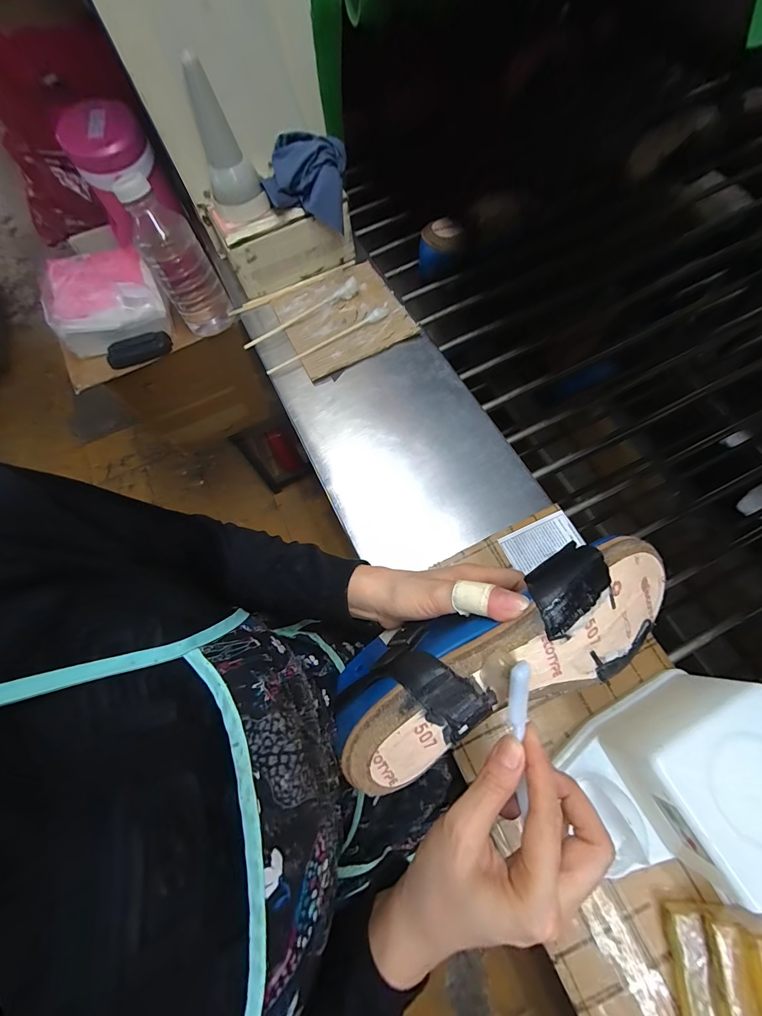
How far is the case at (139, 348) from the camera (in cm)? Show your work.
Edge pixels: (106, 359), (172, 341)
Physical size ≈ 12.4 cm
Size in the image = sqrt((172 - 106)^2 + (359 - 341)^2) = 68 px
Focal length ≈ 370 px
Depth = focal length * physical size / size in the image = 370 * 12.4 / 68 = 67.5 cm
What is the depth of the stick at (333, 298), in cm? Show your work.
Edge pixels: (246, 349), (356, 280)
Physical size ≈ 19.3 cm
Size in the image = sqrt((356 - 246)^2 + (349 - 280)^2) = 130 px
Depth = focal length * physical size / size in the image = 370 * 19.3 / 130 = 54.9 cm
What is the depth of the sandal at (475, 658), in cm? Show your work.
Edge pixels: (336, 744), (665, 567)
Physical size ≈ 25.5 cm
Size in the image = sqrt((665 - 336)^2 + (744 - 567)^2) = 374 px
Depth = focal length * physical size / size in the image = 370 * 25.5 / 374 = 25.2 cm
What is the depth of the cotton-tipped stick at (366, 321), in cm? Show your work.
Edge pixels: (270, 376), (386, 310)
Physical size ≈ 19.2 cm
Size in the image = sqrt((386 - 270)^2 + (376 - 310)^2) = 133 px
Depth = focal length * physical size / size in the image = 370 * 19.2 / 133 = 53.4 cm
